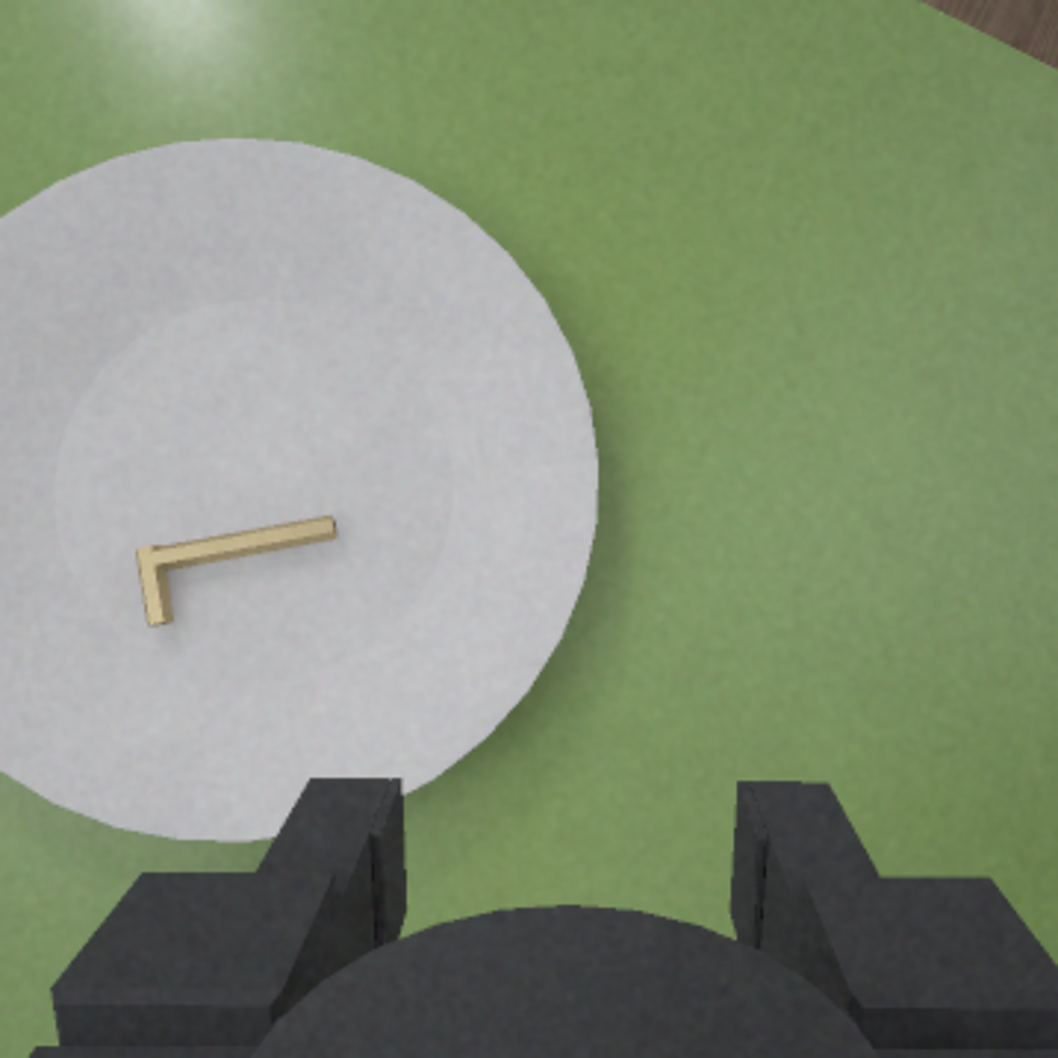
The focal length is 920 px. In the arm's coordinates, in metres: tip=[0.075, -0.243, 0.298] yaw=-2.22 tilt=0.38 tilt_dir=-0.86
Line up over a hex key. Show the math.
Hex key: at (213, 552)
Where the gripper would land: (524, 735)
Error right in the picture ≈ -0.117 m
Error up in the picture ≈ 0.068 m
Picture right, in the arm's axes = (cos(yaw), sin(yaw)) = (cos(-2.22), sin(-2.22)) = (-0.605, -0.797)
Picture up, in the arm's axes = (-sin(yaw), cos(yaw)) = (0.797, -0.605)
Move = error right · picture right + error up · picture up = -0.117 · (-0.605, -0.797) + 0.068 · (0.797, -0.605) = (0.125, 0.052) m
New position = tip + move = (0.075, -0.243) + (0.125, 0.052) = (0.200, -0.191) m
Length of the move = √(0.125² + 0.052²) = 0.135 m
Lined up before the move (within 0.02 m)? 0.135 ≥ 0.02, so no
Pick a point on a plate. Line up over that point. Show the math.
Plate: at (216, 417)
Where the gripper would land: (524, 735)
Error right in the picture ≈ -0.121 m
Error up in the picture ≈ 0.123 m
Picture right, in the arm's axes = (cos(yaw), sin(yaw)) = (cos(-2.22), sin(-2.22)) = (-0.605, -0.797)
Picture up, in the arm's axes = (-sin(yaw), cos(yaw)) = (0.797, -0.605)
Move = error right · picture right + error up · picture up = -0.121 · (-0.605, -0.797) + 0.123 · (0.797, -0.605) = (0.171, 0.022) m
New position = tip + move = (0.075, -0.243) + (0.171, 0.022) = (0.246, -0.221) m
Length of the move = √(0.171² + 0.022²) = 0.172 m
Lined up before the move (within 0.02 m)? 0.172 ≥ 0.02, so no
